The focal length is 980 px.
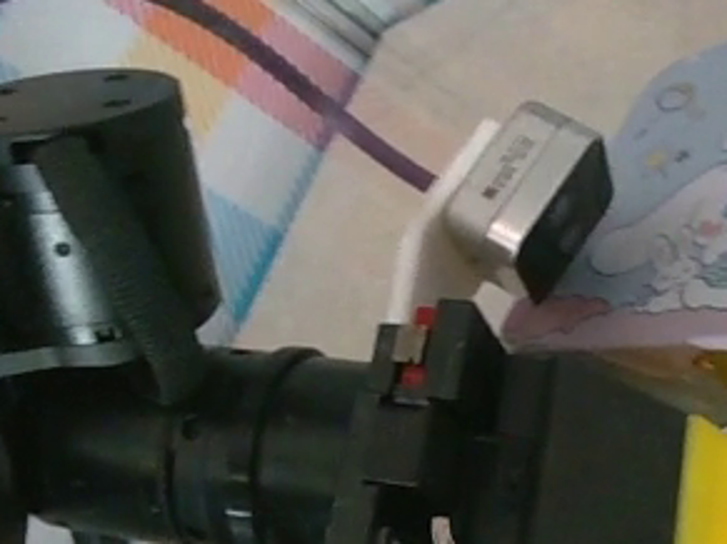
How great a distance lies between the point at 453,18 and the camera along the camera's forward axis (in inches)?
29.37

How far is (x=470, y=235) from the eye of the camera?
24.7 cm

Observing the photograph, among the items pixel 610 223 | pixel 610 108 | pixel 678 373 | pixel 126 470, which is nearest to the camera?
pixel 678 373

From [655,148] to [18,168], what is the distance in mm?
179

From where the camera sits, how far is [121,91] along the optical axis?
0.814 feet

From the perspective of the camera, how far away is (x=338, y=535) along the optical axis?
0.204m

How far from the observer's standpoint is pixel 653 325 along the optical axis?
0.237 metres

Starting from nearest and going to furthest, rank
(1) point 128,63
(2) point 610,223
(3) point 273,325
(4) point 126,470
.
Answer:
(4) point 126,470 < (2) point 610,223 < (3) point 273,325 < (1) point 128,63

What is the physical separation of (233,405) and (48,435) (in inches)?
2.06

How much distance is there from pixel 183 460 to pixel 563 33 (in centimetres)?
41.9

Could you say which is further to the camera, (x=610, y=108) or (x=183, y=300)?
(x=610, y=108)

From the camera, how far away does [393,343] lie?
0.730ft

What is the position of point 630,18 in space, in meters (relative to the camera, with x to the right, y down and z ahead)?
(0.146, -0.138, 0.530)

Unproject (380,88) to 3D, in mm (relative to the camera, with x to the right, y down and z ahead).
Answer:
(16, -146, 800)

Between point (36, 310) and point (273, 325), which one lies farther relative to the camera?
point (273, 325)

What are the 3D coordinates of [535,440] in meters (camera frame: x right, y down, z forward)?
(0.040, 0.039, 0.221)

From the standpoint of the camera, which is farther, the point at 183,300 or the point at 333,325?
the point at 333,325

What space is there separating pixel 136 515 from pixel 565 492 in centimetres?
11.3

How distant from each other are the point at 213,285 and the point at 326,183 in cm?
53.5

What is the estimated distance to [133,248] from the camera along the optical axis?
0.231 meters

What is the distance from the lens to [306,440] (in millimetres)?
240

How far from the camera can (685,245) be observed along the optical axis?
25.0 centimetres

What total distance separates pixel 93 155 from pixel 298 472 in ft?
0.284
